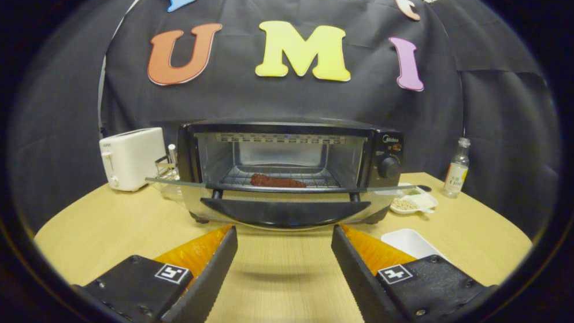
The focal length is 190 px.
(1) Tell me the distance from the camera to the black toaster oven at (x=291, y=167). I need it in centimetres. Just the number.
Solution: 47.4
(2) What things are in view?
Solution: A toaster oven with reddish food inside, a white toaster, a bottle, white dishes, colorful letters and two gripper fingers are in view.
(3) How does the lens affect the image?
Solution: Fisheye distortion with dark corners.
(4) Estimate depth: the surface at (x=215, y=82). I need it in centimetres. Just the number.
Solution: 55.0
(5) Which is the closer of the two, the white tray at (x=412, y=242) or the white toaster at (x=132, y=158)?
Solution: white tray
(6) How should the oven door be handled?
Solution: Hold it by the handle and raise it gently to close it, avoiding knocks to the glass.
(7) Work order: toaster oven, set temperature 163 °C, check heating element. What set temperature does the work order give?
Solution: The work order gives a set temperature of 163 °C.
(8) Depth estimate for the surface at (x=432, y=119), please. I need it in centimetres. Just the number.
Solution: 64.7
